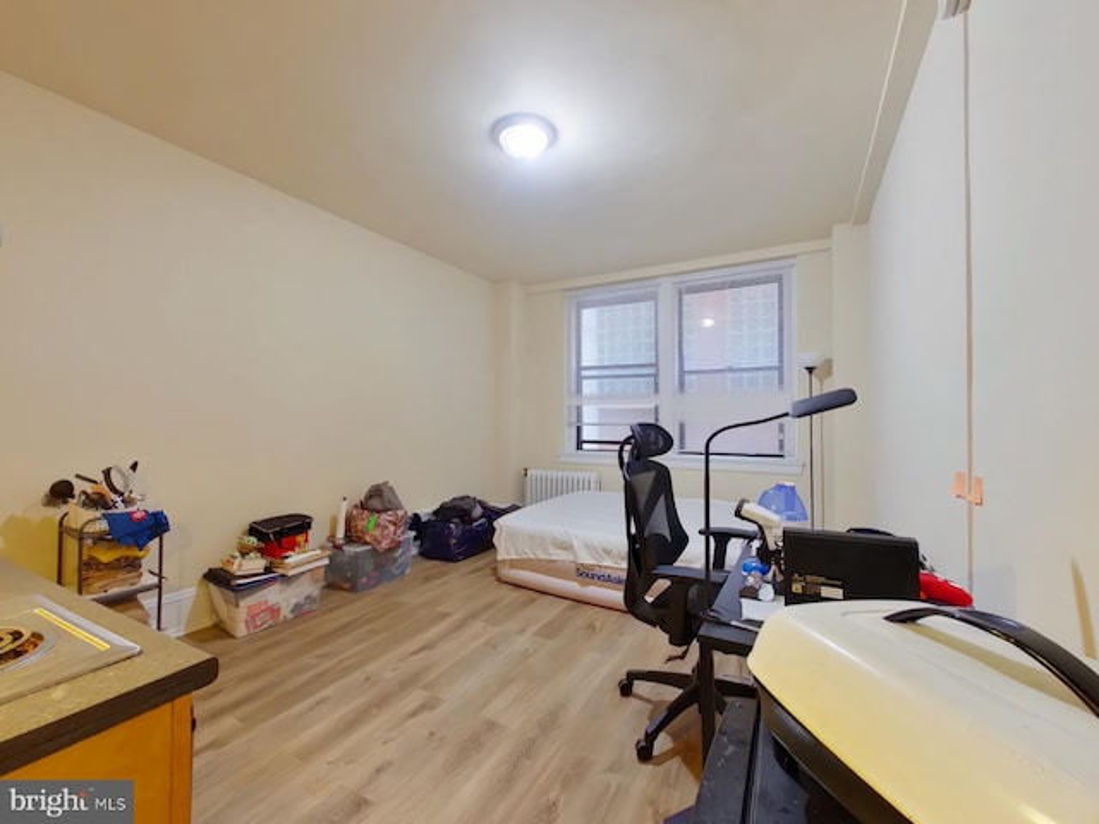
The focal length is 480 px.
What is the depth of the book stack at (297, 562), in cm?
285.5
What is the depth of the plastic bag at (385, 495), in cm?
360.4
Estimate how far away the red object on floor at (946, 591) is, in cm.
117.9
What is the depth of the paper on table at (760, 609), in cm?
136.9
